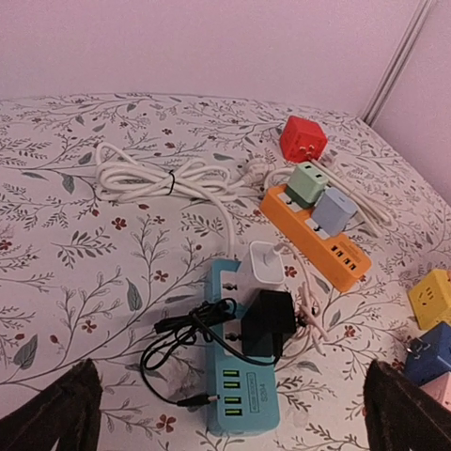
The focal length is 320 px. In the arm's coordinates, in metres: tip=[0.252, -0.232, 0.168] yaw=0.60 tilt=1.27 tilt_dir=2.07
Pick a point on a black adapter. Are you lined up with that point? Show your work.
Black adapter: pixel (268, 324)
Going straight down, the gripper lands at: (166, 438)
Gap right in the image ≈ 0.051 m
Gap up in the image ≈ 0.072 m
Image right, in the arm's axes = (cos(yaw), sin(yaw)) = (cos(0.60), sin(0.60)) = (0.825, 0.565)
Image up, in the arm's axes = (-sin(yaw), cos(yaw)) = (-0.565, 0.825)
Move = gap right × image right + gap up × image up = 0.051 × (0.825, 0.565) + 0.072 × (-0.565, 0.825) = (0.001, 0.088) m
Goal = tip + move = (0.252, -0.232) + (0.001, 0.088) = (0.253, -0.144) m
Distance to move = √(0.001² + 0.088²) = 0.088 m
Lined up (within 0.02 m)? 0.088 ≥ 0.02, so no
